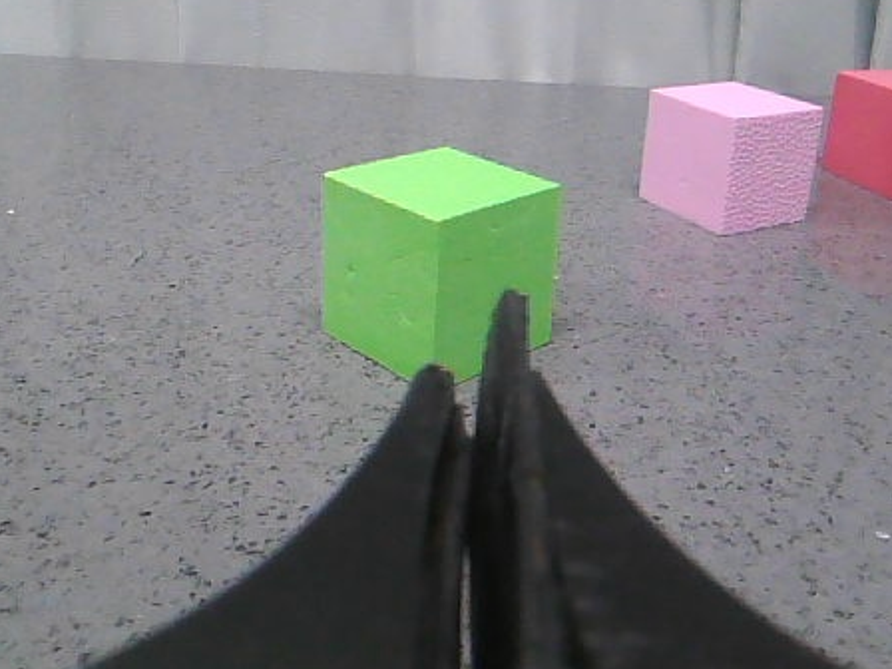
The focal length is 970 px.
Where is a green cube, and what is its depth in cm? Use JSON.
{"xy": [437, 229], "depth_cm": 30.5}
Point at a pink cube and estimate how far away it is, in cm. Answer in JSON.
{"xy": [729, 146], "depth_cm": 46.6}
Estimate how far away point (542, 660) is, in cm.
6.6
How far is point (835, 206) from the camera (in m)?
0.534
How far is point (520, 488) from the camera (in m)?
0.085
